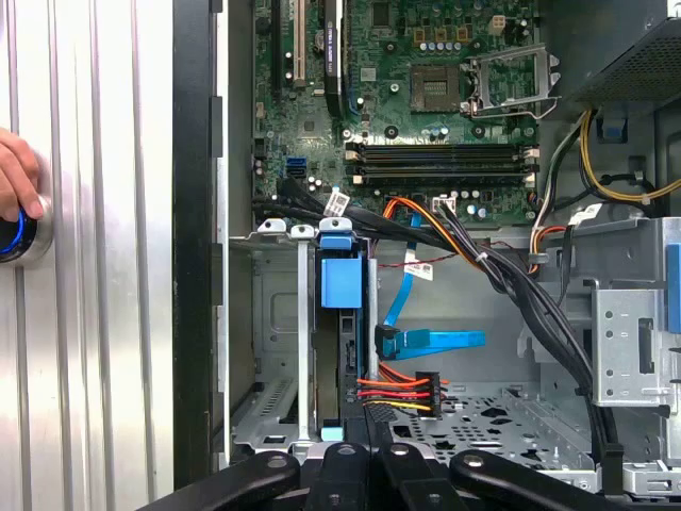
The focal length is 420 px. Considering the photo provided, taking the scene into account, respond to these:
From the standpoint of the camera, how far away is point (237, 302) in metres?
0.330

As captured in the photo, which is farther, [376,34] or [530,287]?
[376,34]

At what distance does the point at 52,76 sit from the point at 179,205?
30.3 cm

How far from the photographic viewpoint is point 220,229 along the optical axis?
0.218 m

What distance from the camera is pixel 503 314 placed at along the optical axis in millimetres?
378

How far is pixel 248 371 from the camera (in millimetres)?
347

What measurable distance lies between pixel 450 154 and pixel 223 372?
0.828 ft

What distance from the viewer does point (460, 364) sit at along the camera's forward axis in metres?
0.378

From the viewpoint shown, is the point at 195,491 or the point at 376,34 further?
the point at 376,34

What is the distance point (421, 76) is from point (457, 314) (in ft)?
0.695

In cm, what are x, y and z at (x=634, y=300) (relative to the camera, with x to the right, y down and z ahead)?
(15.3, 2.1, 21.6)

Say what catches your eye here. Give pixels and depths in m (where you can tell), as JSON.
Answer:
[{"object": "flat blue data cable", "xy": [431, 341]}, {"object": "disk", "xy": [348, 352], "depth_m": 0.230}, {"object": "green motherboard", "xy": [426, 118], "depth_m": 0.366}, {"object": "blue ring", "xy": [21, 216]}, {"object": "ribbed metal table", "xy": [108, 320], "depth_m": 0.392}]

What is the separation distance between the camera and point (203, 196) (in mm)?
212

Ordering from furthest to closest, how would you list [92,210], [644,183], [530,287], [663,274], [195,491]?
[92,210] > [644,183] > [530,287] > [663,274] > [195,491]

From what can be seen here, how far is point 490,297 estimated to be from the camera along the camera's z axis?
0.379m

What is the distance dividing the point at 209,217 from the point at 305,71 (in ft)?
0.699

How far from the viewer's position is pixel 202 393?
0.689 ft

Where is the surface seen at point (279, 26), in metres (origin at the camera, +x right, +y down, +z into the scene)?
(-0.051, -0.203, 0.363)
